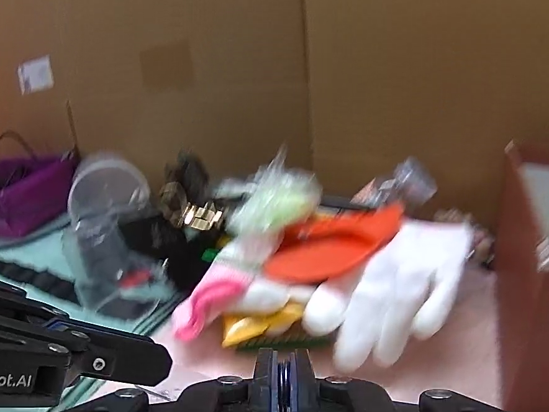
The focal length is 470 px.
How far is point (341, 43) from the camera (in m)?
0.389
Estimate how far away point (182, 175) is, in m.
0.352
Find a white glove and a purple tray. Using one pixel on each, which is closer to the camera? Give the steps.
White glove: at (405, 289), depth ≈ 26.8 cm
Purple tray: at (12, 207), depth ≈ 50.9 cm
Compare the depths: 26.8 < 50.9
Closer: white glove
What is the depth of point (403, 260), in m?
0.281
